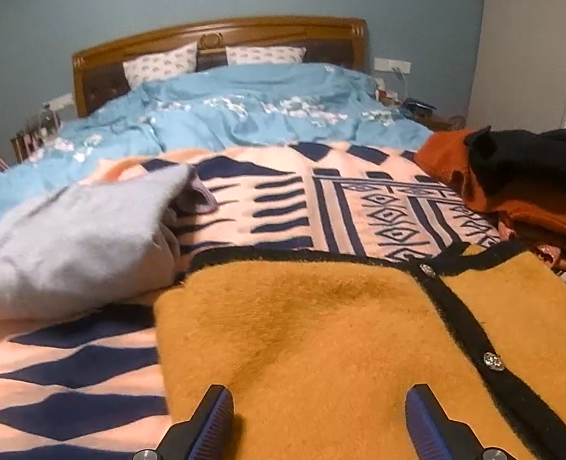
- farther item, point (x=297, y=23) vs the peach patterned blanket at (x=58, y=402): point (x=297, y=23)
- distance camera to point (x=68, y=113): 189.9 cm
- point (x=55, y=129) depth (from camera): 189.2 cm
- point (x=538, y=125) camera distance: 153.3 cm
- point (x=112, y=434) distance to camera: 15.5 cm
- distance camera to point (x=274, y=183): 39.6 cm
